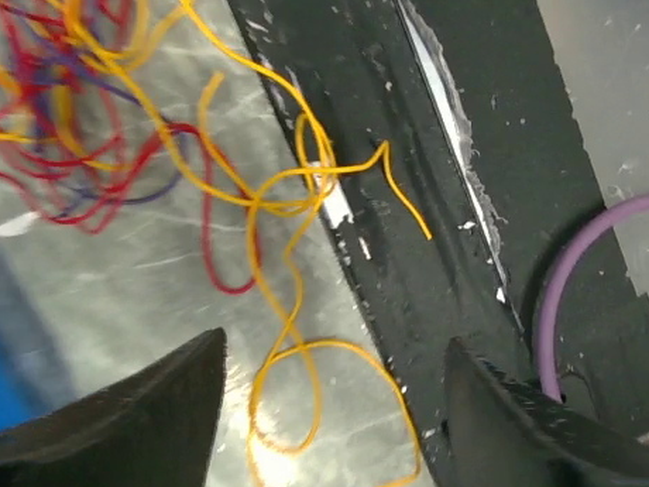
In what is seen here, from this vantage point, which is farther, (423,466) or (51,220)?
(423,466)

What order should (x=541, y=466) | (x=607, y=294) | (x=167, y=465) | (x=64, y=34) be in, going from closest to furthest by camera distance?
(x=541, y=466), (x=167, y=465), (x=64, y=34), (x=607, y=294)

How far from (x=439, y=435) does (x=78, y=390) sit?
161 mm

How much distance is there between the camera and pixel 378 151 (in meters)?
0.237

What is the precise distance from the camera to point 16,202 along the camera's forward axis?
22.9 cm

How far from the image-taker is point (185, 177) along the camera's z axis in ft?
0.766

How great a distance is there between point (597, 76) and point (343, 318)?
0.154 metres

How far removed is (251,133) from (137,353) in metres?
0.105

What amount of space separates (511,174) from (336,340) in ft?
0.347

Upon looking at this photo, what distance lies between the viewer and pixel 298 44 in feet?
0.761

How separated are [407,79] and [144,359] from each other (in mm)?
163

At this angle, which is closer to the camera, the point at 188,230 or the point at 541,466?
the point at 541,466

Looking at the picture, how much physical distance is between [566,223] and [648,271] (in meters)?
0.048

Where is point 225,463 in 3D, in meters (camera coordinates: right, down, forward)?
(-0.045, 0.099, 0.244)

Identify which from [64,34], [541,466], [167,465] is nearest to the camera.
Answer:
[541,466]

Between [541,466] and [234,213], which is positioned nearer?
[541,466]

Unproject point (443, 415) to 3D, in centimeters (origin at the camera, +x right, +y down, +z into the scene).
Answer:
(5.5, 8.0, 24.9)

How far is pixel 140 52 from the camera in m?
0.229

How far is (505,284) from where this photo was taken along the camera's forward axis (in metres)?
0.242

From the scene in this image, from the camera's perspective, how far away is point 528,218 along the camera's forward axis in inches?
9.47

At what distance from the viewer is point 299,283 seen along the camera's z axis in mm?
240

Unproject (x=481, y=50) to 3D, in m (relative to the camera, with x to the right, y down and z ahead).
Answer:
(0.066, -0.081, 0.234)

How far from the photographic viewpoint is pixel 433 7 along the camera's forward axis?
9.09 inches
